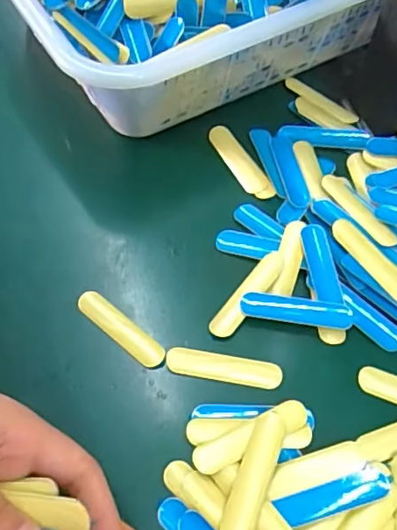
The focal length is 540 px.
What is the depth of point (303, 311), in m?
0.304
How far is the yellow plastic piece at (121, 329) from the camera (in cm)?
31.2
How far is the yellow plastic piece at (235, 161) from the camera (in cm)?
37.2
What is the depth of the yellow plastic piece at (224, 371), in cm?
29.8
